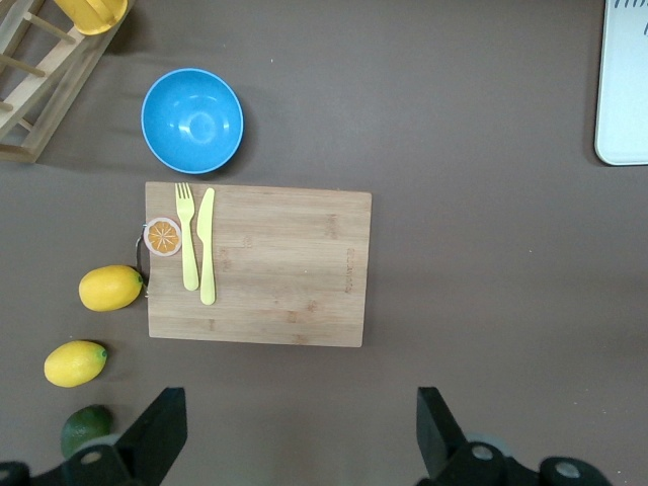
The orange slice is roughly 2.1 in across.
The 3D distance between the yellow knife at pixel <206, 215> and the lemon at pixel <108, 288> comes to 6.7 in.
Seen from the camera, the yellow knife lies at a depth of 22.4 in.
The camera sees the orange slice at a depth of 22.6 in.
